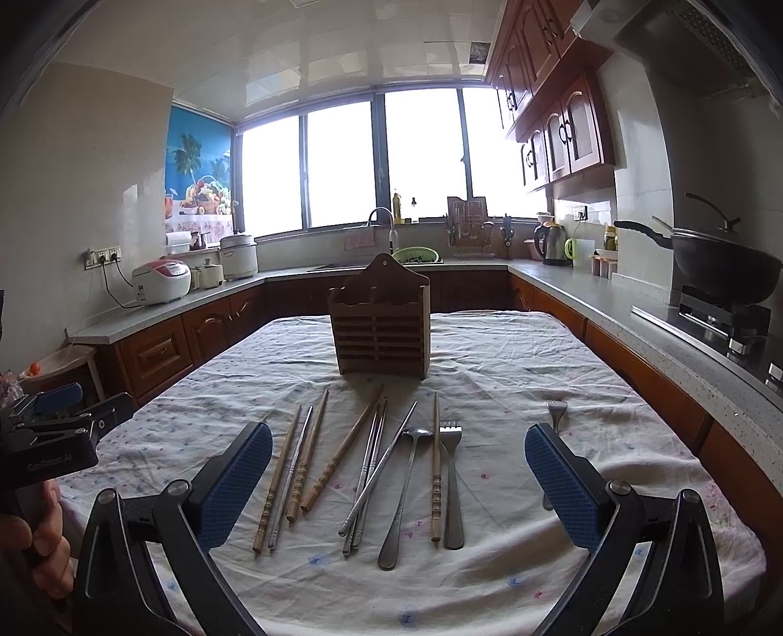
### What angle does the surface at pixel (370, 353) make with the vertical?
about 0 degrees

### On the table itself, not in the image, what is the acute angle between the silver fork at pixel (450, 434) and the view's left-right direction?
about 82 degrees

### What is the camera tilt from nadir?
about 75 degrees

